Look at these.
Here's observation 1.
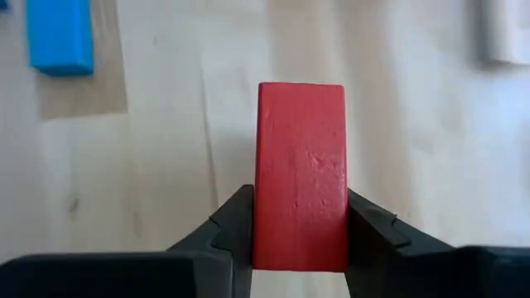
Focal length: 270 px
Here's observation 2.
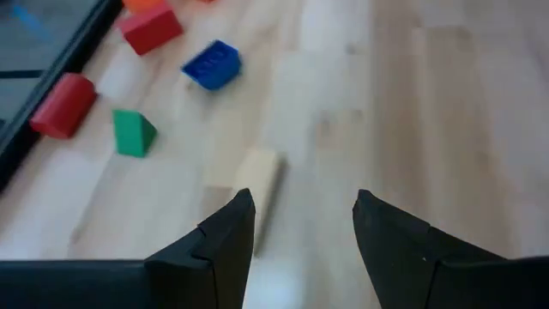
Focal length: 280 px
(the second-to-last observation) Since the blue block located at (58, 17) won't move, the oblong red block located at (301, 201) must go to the left in the image to meet it.
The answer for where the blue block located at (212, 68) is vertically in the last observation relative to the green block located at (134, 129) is up.
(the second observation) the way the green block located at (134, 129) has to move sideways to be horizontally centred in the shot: right.
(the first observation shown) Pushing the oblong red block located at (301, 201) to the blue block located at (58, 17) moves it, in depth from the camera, farther
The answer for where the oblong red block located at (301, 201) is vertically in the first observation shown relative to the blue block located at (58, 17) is down.
